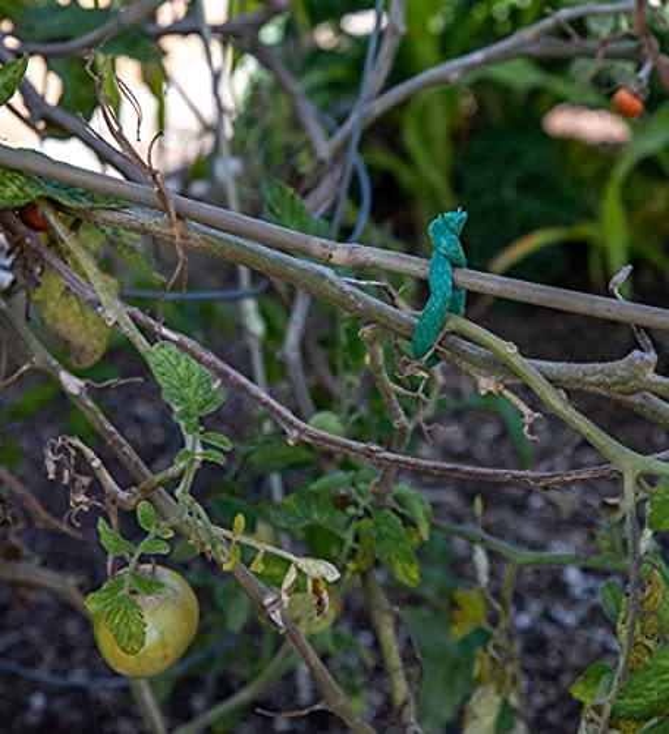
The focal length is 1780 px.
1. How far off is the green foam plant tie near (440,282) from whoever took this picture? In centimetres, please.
85.6 centimetres, roughly.
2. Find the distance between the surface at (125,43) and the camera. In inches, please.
About 49.4 inches from the camera.
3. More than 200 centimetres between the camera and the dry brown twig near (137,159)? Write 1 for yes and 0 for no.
0
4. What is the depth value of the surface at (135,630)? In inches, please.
I'd estimate 34.1 inches.
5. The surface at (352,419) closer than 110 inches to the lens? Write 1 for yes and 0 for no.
1
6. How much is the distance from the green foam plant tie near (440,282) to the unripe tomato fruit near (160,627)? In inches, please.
Roughly 9.3 inches in a straight line.
